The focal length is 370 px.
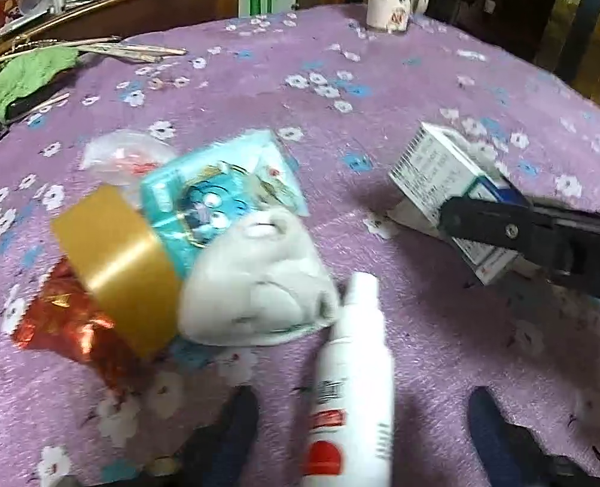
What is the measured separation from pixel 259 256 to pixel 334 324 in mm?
45

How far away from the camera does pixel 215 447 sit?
81mm

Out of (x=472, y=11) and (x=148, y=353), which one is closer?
(x=148, y=353)

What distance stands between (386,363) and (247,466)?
0.068 metres

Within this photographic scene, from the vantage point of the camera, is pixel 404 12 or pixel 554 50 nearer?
pixel 404 12

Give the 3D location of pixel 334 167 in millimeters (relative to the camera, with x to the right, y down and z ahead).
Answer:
(23, -53, 253)

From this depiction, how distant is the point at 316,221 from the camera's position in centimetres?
21.2

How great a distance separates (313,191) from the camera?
0.768 feet

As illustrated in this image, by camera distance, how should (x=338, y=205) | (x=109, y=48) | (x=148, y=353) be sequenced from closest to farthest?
(x=148, y=353) → (x=338, y=205) → (x=109, y=48)

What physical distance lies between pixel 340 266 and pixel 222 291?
0.282ft

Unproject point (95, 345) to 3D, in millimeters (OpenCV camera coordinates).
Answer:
(-88, 38, 134)

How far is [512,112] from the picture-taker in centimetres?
33.8

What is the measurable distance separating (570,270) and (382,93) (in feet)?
1.011

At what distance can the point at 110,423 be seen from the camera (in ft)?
0.430

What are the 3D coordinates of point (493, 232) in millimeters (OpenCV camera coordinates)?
(76, -6, 131)

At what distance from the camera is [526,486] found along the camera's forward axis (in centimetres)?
5.7

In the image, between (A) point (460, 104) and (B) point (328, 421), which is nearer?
(B) point (328, 421)

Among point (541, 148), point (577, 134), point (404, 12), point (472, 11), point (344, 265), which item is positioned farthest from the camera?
point (472, 11)

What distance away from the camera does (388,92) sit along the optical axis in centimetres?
34.8

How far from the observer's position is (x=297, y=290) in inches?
4.94

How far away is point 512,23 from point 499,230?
3185 millimetres

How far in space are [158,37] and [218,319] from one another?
22.08 inches

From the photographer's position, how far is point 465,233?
145 millimetres
